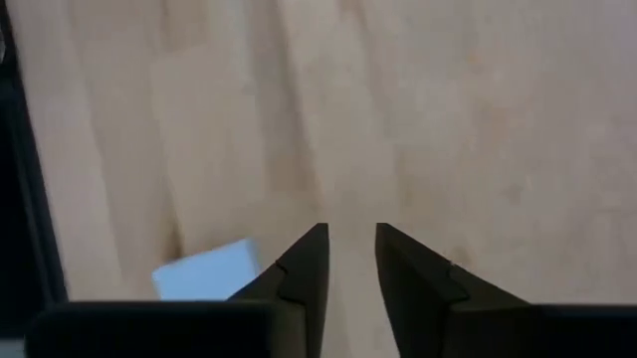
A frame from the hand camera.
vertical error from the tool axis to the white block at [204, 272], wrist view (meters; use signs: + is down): 0.058
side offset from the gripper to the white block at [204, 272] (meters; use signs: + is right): -0.078
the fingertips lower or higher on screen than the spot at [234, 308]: higher
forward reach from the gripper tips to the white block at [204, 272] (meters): 0.059
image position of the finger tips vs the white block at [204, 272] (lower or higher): higher
